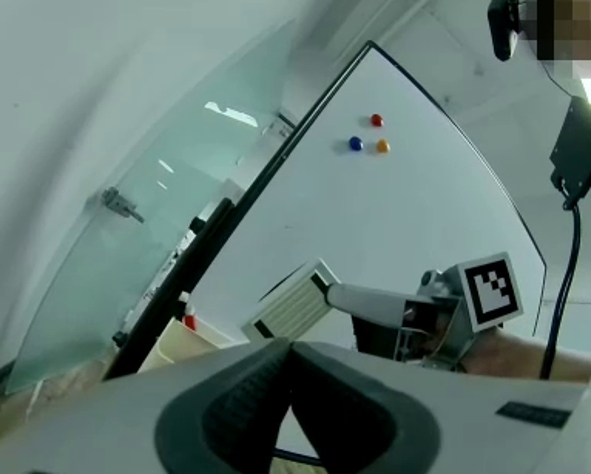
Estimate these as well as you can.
The direct distance between the surface at x=153, y=249 and the surface at x=187, y=133 works out to 783 mm.
The distance between the lens and the surface at x=144, y=125 is 682 mm.
The estimated depth of the surface at x=187, y=133 from the camera is 991 mm.
The distance from the camera to the surface at x=307, y=81 is 2043 mm.
